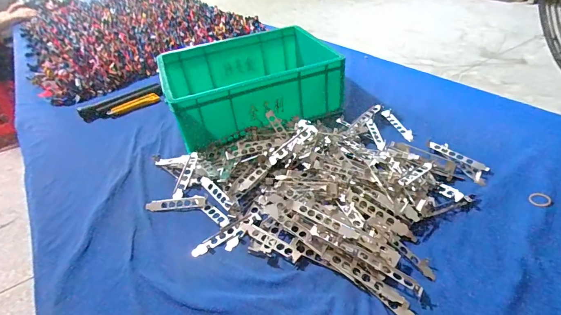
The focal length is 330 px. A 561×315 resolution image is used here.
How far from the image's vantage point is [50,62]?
4.178ft

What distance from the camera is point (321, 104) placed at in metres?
0.799

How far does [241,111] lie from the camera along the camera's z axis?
736 mm

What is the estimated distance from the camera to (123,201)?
664 mm

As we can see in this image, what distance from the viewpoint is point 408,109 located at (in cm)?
81.7

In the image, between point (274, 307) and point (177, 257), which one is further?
point (177, 257)

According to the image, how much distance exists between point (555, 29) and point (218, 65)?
31.73 inches

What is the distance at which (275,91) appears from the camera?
733 millimetres

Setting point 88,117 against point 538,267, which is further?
point 88,117

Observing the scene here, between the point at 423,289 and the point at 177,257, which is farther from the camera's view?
the point at 177,257

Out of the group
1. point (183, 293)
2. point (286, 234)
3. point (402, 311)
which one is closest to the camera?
point (402, 311)

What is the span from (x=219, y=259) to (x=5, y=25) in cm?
249.5

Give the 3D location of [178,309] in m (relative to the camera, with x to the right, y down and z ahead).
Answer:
(-0.141, 0.211, 0.466)

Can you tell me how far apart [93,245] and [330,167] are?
43.2cm

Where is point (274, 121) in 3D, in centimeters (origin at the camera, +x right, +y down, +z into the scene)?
(-1.1, -7.9, 70.9)

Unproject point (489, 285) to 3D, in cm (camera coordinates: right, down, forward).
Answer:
(28.0, 17.2, 42.7)

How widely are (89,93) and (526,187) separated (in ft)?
3.892

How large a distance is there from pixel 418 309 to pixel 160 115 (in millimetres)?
788

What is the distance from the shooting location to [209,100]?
69.2cm

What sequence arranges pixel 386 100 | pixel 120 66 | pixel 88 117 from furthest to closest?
1. pixel 120 66
2. pixel 88 117
3. pixel 386 100

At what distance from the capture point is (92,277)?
53.0 cm

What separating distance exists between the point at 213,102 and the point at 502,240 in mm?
575

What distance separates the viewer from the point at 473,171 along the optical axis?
1.960 ft
